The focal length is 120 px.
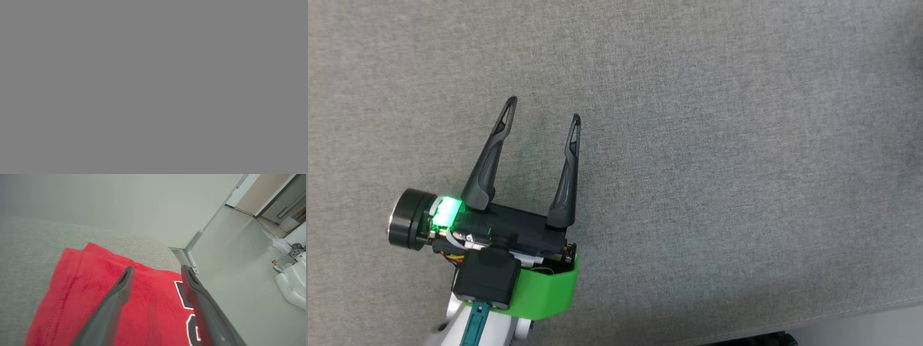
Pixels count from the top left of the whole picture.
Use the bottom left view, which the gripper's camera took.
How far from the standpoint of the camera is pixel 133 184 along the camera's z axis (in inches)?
17.63

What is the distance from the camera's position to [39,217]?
0.456 meters

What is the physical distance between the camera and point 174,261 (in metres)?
0.259

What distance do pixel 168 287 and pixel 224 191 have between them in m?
0.618

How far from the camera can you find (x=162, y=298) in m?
0.141

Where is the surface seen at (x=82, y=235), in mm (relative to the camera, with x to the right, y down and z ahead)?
(-122, -42, 201)

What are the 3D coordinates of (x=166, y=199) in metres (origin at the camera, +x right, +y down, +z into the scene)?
(0.062, -0.269, 0.521)

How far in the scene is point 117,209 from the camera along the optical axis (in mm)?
511

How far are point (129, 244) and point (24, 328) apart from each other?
6.92 inches

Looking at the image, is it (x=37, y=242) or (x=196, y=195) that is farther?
(x=196, y=195)

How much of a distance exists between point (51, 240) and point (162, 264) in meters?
0.184

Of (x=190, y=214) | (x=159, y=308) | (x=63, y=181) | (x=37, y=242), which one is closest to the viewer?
(x=159, y=308)

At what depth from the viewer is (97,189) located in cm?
43.5

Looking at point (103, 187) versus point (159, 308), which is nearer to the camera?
point (159, 308)

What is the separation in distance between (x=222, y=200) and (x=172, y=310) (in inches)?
25.77

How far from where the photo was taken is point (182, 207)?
569mm

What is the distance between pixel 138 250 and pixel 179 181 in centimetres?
41.4

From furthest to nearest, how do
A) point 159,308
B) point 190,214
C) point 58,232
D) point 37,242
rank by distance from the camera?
point 190,214 > point 58,232 > point 37,242 > point 159,308

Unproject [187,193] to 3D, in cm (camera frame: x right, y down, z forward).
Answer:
(15.2, -29.5, 52.0)

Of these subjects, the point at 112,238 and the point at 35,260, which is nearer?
the point at 35,260

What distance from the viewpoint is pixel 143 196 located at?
1.608 feet

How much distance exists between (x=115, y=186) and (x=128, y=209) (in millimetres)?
104

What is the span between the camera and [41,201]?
41.8cm
